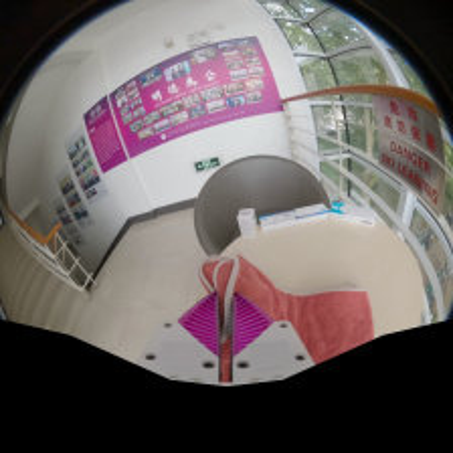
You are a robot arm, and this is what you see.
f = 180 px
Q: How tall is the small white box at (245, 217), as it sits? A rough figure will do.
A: 76mm
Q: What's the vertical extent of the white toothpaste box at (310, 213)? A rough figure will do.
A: 22mm
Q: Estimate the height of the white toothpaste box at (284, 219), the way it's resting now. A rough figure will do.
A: 23mm
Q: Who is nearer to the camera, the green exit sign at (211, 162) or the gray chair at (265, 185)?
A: the gray chair
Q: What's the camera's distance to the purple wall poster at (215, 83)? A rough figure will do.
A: 1605mm
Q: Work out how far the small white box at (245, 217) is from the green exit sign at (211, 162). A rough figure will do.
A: 1965mm
